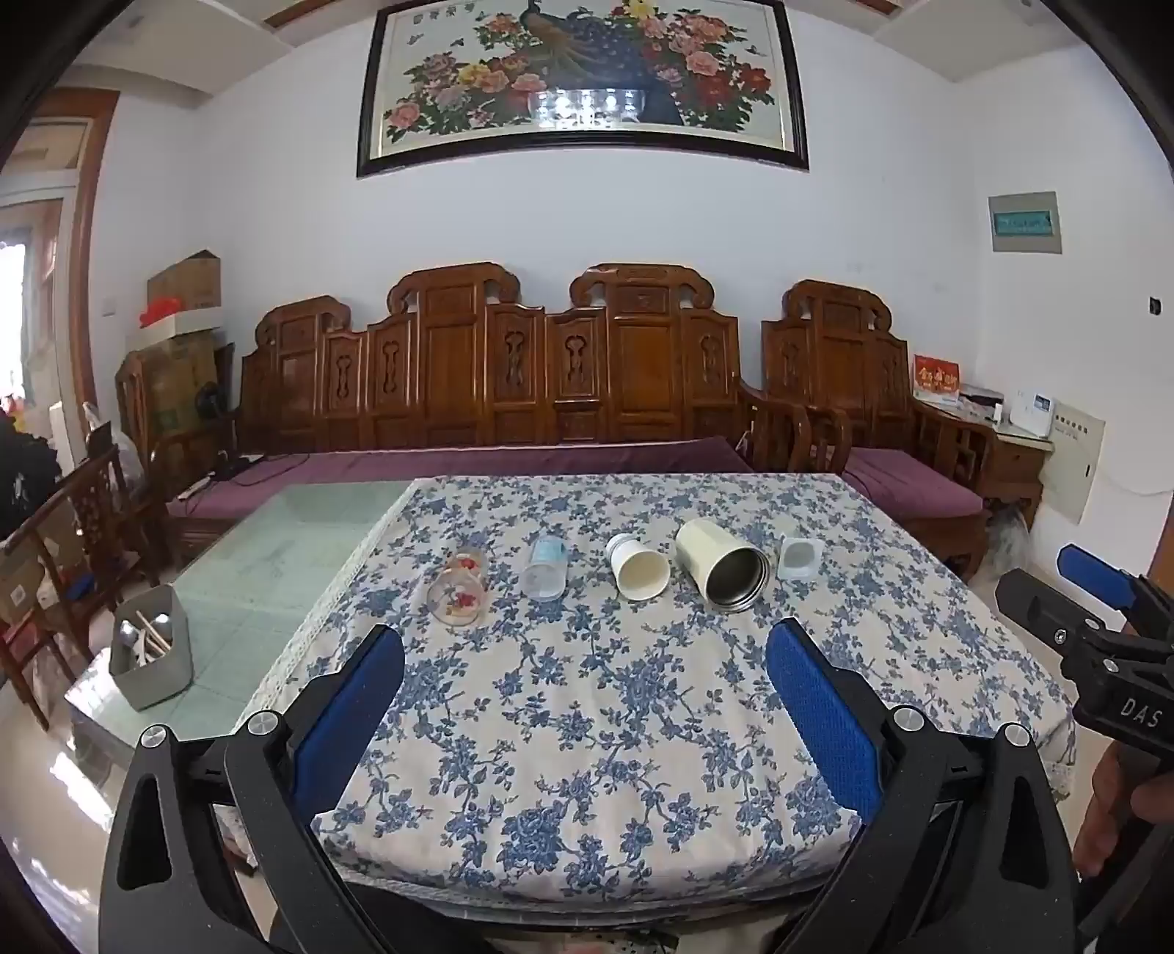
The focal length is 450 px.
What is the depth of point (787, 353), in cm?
153.9
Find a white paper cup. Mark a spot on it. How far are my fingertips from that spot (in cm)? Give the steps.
Where the fingertips would meet: pixel (586, 616), depth: about 13.1 cm
White paper cup: pixel (642, 568), depth: about 56.3 cm
Ahead = object depth - fingertip depth = 56.3 - 13.1 = 43.2 cm
Right of the fingertips: about 7.0 cm
Down from the fingertips: about 5.3 cm
Distance = sqrt(ahead^2 + right^2 + down^2) = sqrt(43.2^2 + 7.0^2 + 5.3^2) = 44.1 cm
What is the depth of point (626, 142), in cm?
130.1
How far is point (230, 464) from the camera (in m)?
1.415
